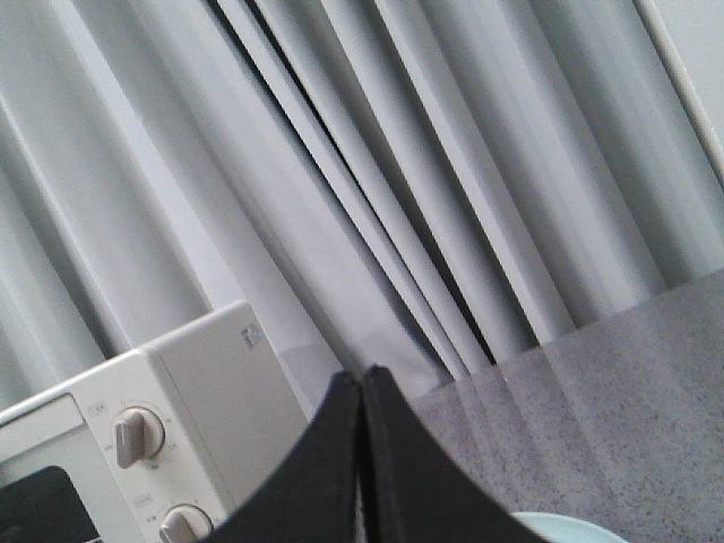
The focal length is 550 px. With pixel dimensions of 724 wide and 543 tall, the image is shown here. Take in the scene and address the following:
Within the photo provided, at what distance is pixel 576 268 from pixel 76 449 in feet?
1.864

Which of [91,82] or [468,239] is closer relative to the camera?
[468,239]

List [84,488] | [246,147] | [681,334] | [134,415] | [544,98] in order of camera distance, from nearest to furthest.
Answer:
[134,415] < [84,488] < [681,334] < [544,98] < [246,147]

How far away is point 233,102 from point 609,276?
513 mm

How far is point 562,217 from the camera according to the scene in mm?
685

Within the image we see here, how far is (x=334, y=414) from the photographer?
9.2cm

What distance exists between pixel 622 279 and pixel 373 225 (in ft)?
0.994

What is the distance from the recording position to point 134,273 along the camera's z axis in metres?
0.757

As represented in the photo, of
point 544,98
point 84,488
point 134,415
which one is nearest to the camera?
point 134,415

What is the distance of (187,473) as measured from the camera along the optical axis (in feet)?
1.216

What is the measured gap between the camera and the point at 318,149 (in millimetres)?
691

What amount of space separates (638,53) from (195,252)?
58.8 centimetres

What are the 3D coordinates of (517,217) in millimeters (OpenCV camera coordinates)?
(185, -51, 679)

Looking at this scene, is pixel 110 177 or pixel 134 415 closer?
pixel 134 415

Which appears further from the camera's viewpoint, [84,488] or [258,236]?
[258,236]

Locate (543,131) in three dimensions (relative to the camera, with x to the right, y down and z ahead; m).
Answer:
(0.213, -0.153, 0.669)

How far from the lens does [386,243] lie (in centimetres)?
70.0

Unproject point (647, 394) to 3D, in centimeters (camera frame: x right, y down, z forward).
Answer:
(21.3, 10.2, 42.4)

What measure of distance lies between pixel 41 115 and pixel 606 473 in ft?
2.563

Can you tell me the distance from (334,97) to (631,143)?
1.192 feet

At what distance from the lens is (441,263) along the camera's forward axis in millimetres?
698

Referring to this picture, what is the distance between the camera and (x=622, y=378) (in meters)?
0.470

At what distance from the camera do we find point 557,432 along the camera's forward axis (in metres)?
0.433
